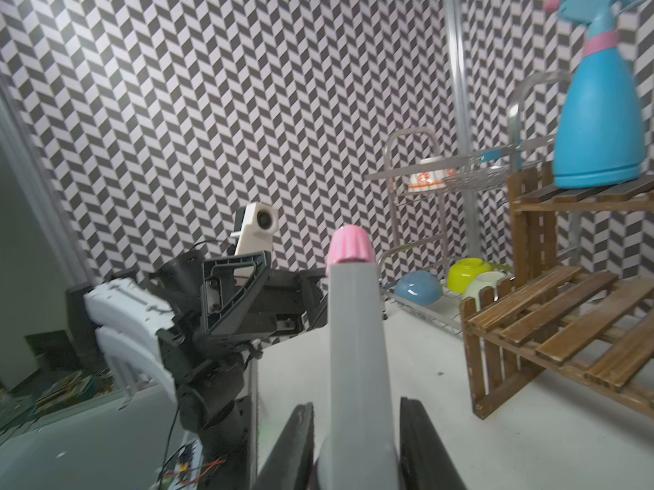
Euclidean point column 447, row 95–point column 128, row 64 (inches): 30.3
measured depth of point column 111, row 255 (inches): 24.2
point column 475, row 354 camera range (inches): 14.2
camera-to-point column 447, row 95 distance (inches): 30.6
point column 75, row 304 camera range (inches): 14.6
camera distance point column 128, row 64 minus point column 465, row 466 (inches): 10.4
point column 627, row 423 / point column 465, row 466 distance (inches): 8.1
